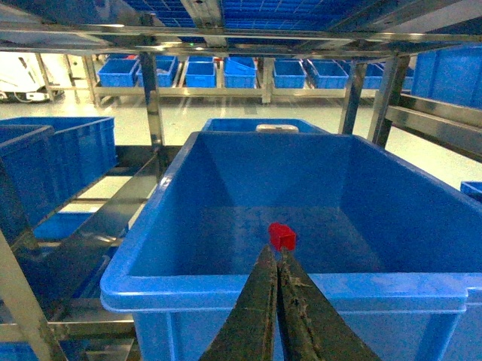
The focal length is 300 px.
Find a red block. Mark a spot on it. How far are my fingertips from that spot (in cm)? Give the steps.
Where the fingertips would meet: at (274, 254), depth ≈ 10.1 cm
Red block: at (282, 236), depth ≈ 52.1 cm
Forward = object depth - fingertip depth = 52.1 - 10.1 = 42.0 cm
Right of the fingertips ≈ 5.1 cm
Down from the fingertips ≈ 6.4 cm
Total distance = sqrt(forward^2 + right^2 + down^2) = sqrt(42.0^2 + 5.1^2 + 6.4^2) = 42.8 cm
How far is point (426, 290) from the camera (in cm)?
19.4
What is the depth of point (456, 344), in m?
0.224
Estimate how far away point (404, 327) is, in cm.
21.4
